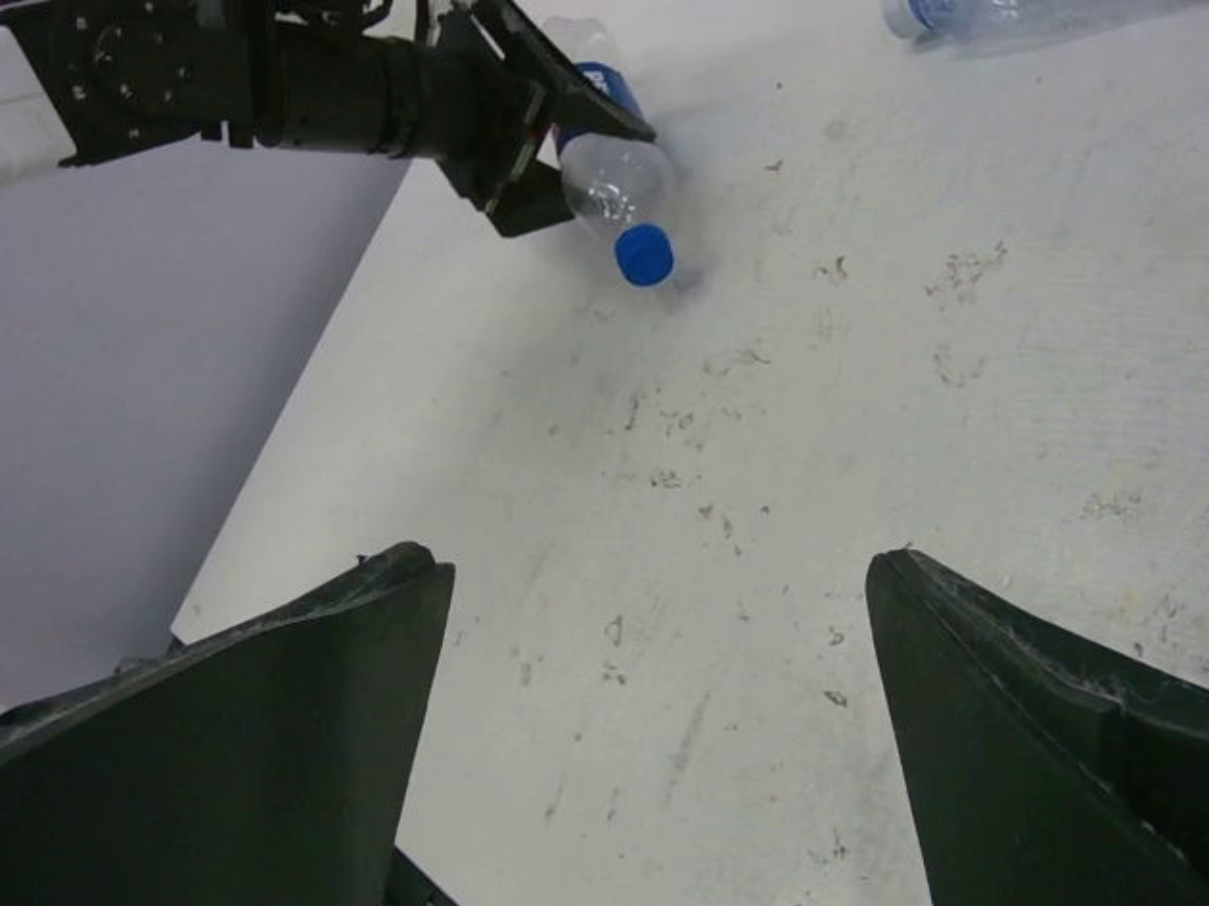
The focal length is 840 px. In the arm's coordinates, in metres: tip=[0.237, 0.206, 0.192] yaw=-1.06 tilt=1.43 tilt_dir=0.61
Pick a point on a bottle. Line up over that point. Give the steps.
Bottle: at (619, 177)
Spot straight below the gripper: (995, 737)
Offset right in the image ≈ -0.129 m
Offset up in the image ≈ 0.310 m
Image right, in the arm's axes = (cos(yaw), sin(yaw)) = (cos(-1.06), sin(-1.06)) = (0.489, -0.872)
Image up, in the arm's axes = (-sin(yaw), cos(yaw)) = (0.872, 0.489)
Move = offset right × image right + offset up × image up = -0.129 × (0.489, -0.872) + 0.310 × (0.872, 0.489) = (0.207, 0.264) m
Target = tip + move = (0.237, 0.206) + (0.207, 0.264) = (0.444, 0.470) m
Length of the move = √(0.207² + 0.264²) = 0.335 m
Lined up to begin with (within 0.02 m)? 0.335 ≥ 0.02, so no
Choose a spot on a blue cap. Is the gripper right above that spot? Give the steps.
Blue cap: at (640, 244)
Spot straight below the gripper: (995, 737)
Offset right in the image ≈ -0.121 m
Offset up in the image ≈ 0.261 m
Image right, in the arm's axes = (cos(yaw), sin(yaw)) = (cos(-1.06), sin(-1.06)) = (0.489, -0.872)
Image up, in the arm's axes = (-sin(yaw), cos(yaw)) = (0.872, 0.489)
Move = offset right × image right + offset up × image up = -0.121 × (0.489, -0.872) + 0.261 × (0.872, 0.489) = (0.168, 0.233) m
Target = tip + move = (0.237, 0.206) + (0.168, 0.233) = (0.405, 0.439) m
Length of the move = √(0.168² + 0.233²) = 0.287 m
Lined up (within 0.02 m)? 0.287 ≥ 0.02, so no
